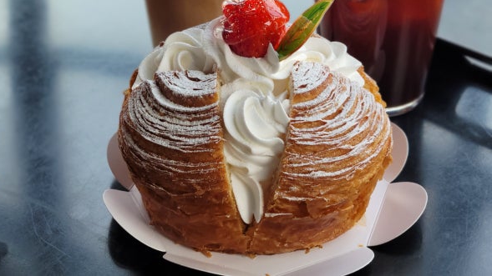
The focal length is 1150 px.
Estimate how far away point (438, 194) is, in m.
0.541
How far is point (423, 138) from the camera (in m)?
0.581
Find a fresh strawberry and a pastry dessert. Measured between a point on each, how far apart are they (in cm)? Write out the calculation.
Fresh strawberry: pixel (254, 23), depth ≈ 51.2 cm
Pastry dessert: pixel (253, 133), depth ≈ 48.9 cm
Offset across the image ≈ 4.7 cm
Depth offset = 51.2 - 48.9 = 2.3 cm
Total distance = √(offset across the image² + depth offset²) = √(4.7² + 2.3²) = 5.2 cm
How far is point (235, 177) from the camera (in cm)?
49.7
